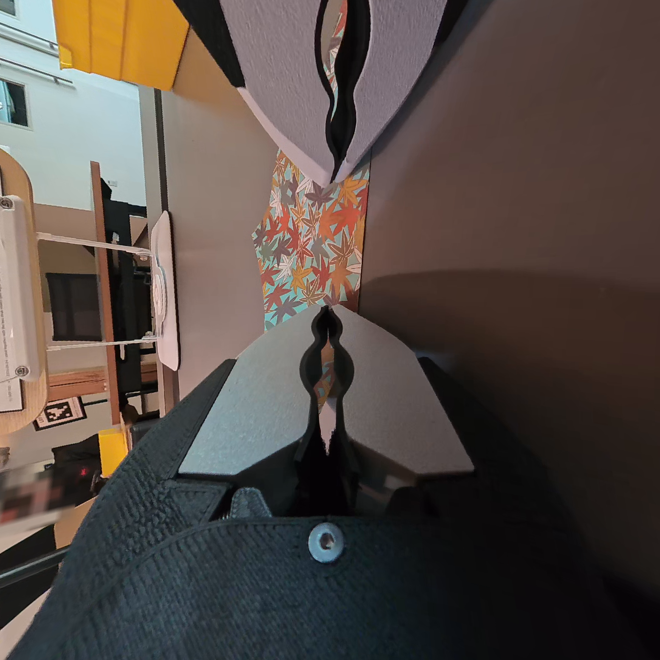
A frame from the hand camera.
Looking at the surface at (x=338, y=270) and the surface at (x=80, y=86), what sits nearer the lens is the surface at (x=338, y=270).
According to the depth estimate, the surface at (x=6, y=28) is 323.3cm from the camera.
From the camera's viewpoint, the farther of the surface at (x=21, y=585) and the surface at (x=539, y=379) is the surface at (x=21, y=585).
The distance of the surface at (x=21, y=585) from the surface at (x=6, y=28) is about 513.6cm.
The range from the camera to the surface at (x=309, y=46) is 8.1cm.
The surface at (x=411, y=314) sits 11.5cm from the camera.
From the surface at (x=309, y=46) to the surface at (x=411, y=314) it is 8.4cm.
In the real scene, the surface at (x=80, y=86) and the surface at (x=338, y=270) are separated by 540.3cm, point to point.
